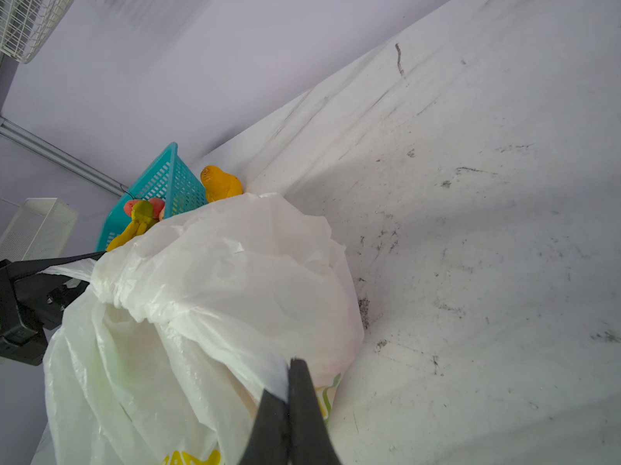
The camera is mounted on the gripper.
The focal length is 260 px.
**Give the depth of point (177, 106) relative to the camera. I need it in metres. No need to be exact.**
0.54

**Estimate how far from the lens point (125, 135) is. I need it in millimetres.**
611

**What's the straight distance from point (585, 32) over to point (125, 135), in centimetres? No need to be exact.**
80

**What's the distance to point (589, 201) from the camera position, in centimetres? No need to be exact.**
21

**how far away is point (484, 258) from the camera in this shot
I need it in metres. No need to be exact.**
0.23

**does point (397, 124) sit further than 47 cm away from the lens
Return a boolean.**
false

